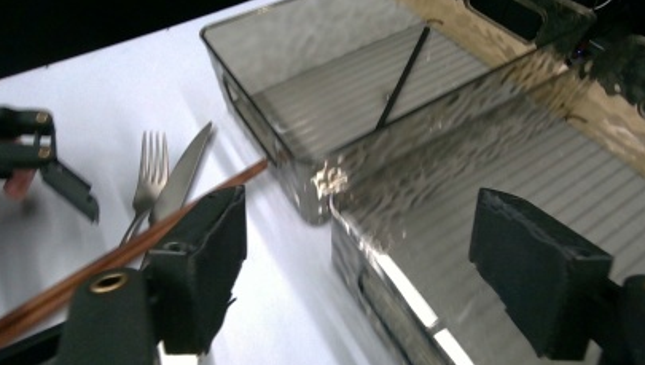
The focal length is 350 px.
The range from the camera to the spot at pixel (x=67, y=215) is 10.2 inches.
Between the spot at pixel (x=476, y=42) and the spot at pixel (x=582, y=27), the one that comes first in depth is the spot at pixel (x=582, y=27).
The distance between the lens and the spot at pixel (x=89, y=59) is 14.5 inches.
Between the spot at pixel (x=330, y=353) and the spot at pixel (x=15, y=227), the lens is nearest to the spot at pixel (x=330, y=353).
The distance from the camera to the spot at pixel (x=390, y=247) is 9.3 inches.
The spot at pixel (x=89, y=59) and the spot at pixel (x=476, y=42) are 16.0 inches apart.
